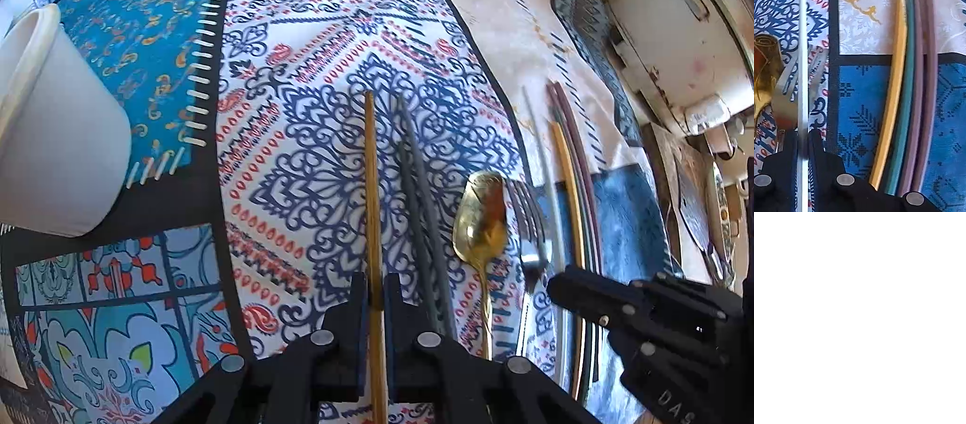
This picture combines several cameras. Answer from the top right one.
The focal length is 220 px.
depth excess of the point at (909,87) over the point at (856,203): 6.5 cm
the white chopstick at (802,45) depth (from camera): 12.7 cm
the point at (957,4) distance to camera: 14.5 cm
